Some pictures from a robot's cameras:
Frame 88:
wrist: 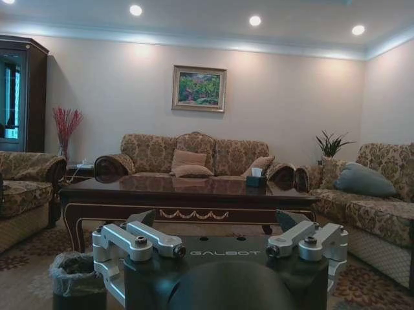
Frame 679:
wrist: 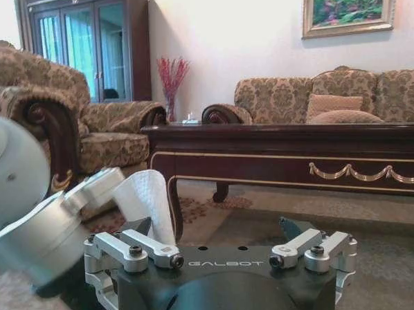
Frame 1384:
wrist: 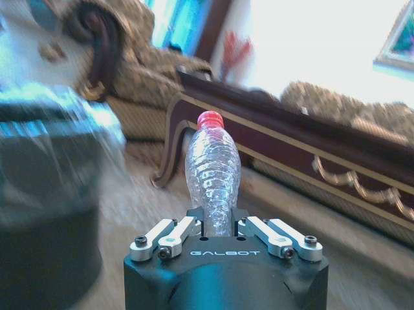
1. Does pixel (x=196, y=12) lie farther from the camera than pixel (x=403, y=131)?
yes
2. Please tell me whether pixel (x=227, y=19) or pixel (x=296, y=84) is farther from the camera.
pixel (x=227, y=19)
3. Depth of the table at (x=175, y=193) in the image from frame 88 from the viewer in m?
roughly 1.63m
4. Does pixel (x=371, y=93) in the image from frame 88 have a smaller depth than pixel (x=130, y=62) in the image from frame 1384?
no
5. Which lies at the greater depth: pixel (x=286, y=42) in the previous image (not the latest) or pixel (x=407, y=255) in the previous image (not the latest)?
pixel (x=286, y=42) in the previous image (not the latest)
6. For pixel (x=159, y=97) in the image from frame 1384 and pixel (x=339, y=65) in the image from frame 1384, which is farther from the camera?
pixel (x=339, y=65) in the image from frame 1384
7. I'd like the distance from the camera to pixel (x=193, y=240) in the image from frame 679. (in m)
roughly 1.20m
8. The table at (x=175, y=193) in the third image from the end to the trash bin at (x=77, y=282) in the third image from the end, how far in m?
roughly 0.76m
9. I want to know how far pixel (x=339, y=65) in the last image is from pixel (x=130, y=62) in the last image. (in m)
roughly 2.29m
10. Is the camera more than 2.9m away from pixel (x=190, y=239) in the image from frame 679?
no
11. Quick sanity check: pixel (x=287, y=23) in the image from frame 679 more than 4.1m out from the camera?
no
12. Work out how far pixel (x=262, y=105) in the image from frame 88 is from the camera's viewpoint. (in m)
roughly 3.86m
